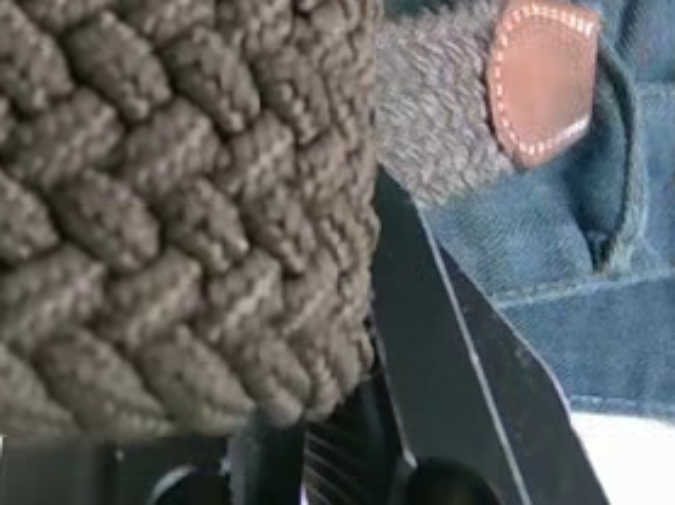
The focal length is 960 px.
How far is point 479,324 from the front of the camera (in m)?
0.073

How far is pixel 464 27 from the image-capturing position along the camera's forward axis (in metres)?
0.133

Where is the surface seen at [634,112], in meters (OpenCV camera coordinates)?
(0.054, -0.026, 0.185)

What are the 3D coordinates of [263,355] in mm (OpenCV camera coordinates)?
(-5, 6, 59)

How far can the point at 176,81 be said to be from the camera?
0.188ft

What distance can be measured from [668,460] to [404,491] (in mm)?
174

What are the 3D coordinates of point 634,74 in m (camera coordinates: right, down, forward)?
(0.055, -0.034, 0.189)

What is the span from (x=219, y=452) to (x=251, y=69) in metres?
0.024

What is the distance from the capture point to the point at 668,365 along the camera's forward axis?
0.695 ft

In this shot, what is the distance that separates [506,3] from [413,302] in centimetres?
7.9

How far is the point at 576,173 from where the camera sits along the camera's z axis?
0.181 metres

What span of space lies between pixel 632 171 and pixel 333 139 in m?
0.135

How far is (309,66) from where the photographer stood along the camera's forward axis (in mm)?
62

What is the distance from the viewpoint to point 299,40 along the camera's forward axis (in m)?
0.061

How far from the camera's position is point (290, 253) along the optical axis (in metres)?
0.061

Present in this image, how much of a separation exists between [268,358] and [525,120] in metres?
0.088

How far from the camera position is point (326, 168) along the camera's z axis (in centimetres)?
6.3

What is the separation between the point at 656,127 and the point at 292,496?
14.5 centimetres
